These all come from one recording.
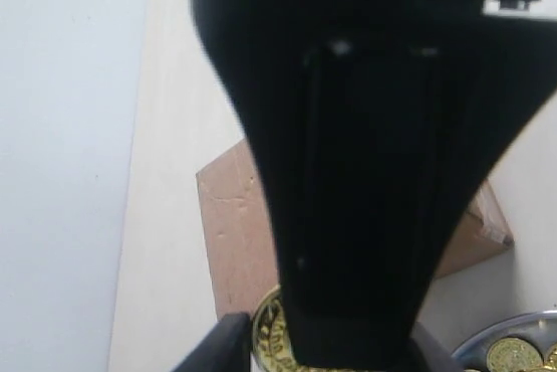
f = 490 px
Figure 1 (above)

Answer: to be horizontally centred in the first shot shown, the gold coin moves left.
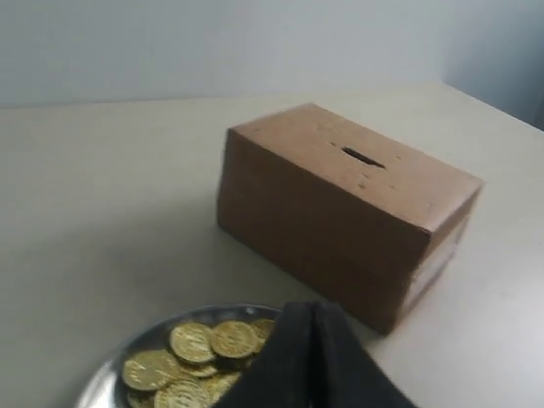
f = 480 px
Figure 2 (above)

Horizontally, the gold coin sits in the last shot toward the left.
